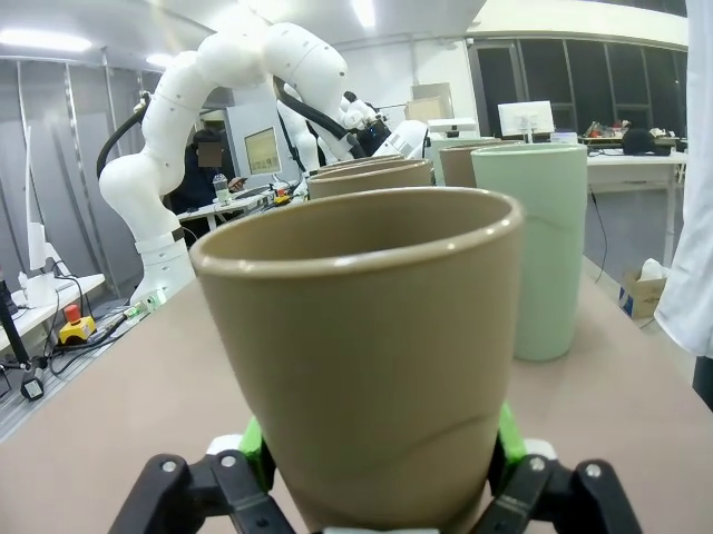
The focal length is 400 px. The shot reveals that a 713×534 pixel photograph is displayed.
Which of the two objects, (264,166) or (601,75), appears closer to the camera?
(264,166)

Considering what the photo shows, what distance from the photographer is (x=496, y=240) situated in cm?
6.2

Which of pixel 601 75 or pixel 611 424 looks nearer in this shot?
pixel 611 424

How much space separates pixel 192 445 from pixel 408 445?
0.252 metres

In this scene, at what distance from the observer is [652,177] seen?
1.463m

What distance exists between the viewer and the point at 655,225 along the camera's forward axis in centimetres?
306.2

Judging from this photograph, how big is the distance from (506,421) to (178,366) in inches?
14.51

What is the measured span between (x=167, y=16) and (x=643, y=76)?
685.5 centimetres

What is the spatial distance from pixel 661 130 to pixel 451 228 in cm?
736.3

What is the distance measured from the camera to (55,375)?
0.707m

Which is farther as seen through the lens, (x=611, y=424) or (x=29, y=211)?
(x=29, y=211)

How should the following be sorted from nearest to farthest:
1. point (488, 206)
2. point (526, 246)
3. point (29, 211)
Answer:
point (488, 206) → point (526, 246) → point (29, 211)

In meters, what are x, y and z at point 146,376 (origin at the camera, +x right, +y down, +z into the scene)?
(-0.223, 0.101, 0.376)

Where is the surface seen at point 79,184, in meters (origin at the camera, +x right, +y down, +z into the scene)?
(-2.756, -0.969, 3.231)

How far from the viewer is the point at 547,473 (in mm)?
82

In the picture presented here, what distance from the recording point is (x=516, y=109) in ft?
14.480

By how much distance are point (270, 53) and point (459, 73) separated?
228.06 inches

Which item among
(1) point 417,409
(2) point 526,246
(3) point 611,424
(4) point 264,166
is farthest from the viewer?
(4) point 264,166

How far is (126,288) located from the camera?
13.124 feet

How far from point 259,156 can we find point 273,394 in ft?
11.618

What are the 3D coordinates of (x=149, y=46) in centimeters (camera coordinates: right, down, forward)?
(-248.0, -282.9, 376.0)

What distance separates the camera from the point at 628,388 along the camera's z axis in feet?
0.758

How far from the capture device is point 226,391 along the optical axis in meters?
0.333
